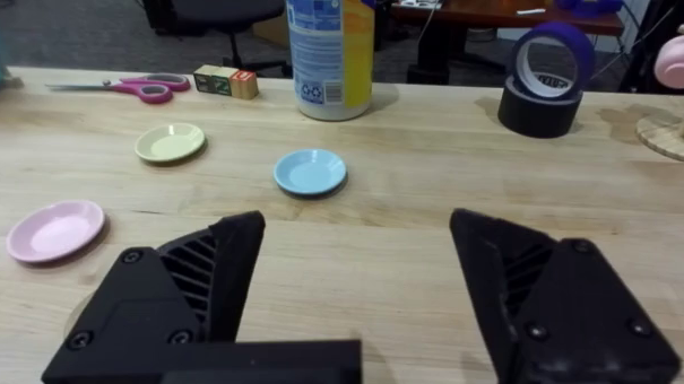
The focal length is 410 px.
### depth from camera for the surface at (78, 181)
46.1 centimetres.

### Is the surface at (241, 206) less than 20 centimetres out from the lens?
No.

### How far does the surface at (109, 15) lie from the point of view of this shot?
351.3 centimetres.

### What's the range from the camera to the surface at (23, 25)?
332.6 centimetres.

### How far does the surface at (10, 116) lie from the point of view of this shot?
56.9 centimetres.

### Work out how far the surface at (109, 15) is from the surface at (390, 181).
394.6 centimetres.

